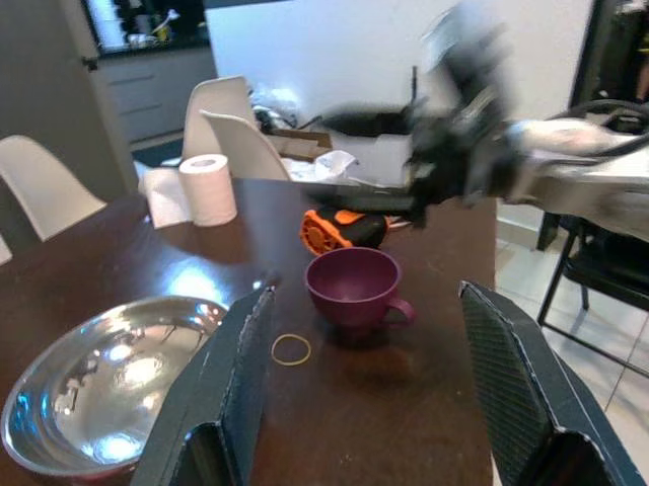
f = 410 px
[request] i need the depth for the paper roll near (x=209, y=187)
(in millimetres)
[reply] 639 mm.
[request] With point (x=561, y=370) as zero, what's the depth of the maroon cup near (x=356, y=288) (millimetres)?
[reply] 393 mm.
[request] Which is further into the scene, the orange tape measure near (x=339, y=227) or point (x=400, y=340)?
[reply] The orange tape measure near (x=339, y=227).
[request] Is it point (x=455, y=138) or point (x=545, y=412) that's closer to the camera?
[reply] Point (x=545, y=412).
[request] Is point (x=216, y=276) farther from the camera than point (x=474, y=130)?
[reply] Yes.
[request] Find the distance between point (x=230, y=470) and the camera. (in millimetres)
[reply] 69 mm.
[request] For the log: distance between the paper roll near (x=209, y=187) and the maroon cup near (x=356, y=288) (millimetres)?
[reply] 310 mm.
